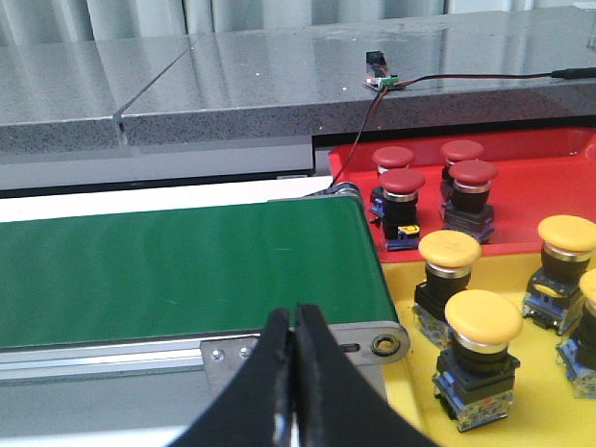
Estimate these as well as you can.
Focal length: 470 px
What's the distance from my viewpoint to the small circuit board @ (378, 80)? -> 0.558 metres.
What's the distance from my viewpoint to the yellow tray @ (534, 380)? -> 0.308 metres.
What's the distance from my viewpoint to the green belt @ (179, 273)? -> 0.313 metres.
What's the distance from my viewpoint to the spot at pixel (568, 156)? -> 0.577 metres.
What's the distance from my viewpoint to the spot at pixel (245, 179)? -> 0.604 metres.
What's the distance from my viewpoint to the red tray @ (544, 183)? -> 0.530 metres.
